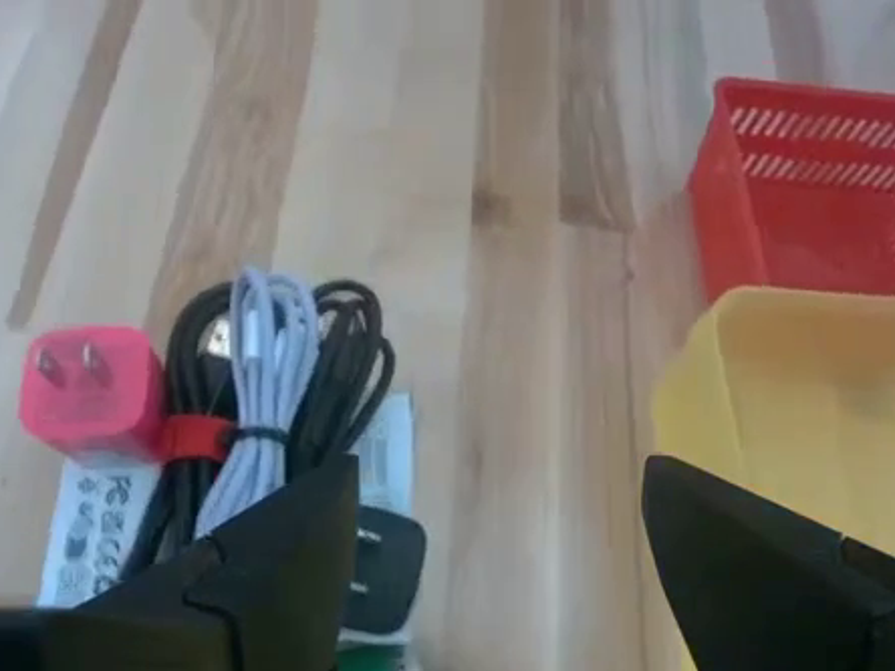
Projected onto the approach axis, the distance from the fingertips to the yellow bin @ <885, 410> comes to eighteen centimetres.
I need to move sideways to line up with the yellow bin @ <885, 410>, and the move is twenty centimetres right.
